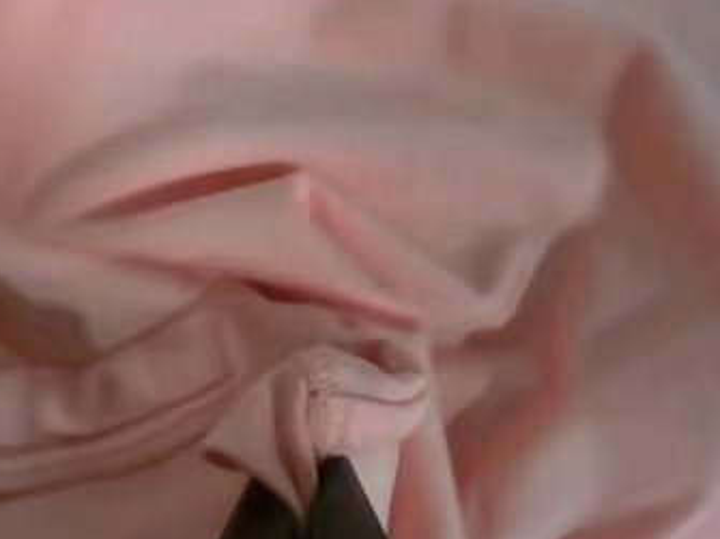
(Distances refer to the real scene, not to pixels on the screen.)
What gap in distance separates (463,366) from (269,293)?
38mm

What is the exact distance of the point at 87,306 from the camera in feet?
0.407

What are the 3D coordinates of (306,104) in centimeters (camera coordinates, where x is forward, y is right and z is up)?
(13.4, -1.1, 3.2)

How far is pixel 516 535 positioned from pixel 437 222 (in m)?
0.058

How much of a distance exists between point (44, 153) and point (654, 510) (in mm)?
131

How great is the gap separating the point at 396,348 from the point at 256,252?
0.101 feet

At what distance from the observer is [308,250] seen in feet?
0.418

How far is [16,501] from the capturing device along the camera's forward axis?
0.119 m

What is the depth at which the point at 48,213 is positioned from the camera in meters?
0.125

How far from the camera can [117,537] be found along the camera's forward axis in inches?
4.71

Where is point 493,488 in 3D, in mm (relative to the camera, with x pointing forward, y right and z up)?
(126, 23, -39)

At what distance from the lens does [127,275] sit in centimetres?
12.5

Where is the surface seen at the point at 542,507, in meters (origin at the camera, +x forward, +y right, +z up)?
(0.128, 0.032, -0.042)

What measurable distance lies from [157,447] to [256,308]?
0.030m

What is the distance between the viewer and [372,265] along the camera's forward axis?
12.9cm

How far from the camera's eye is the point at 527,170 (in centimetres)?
13.5

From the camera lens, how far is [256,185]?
0.424 feet

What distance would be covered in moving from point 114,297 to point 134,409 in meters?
0.020
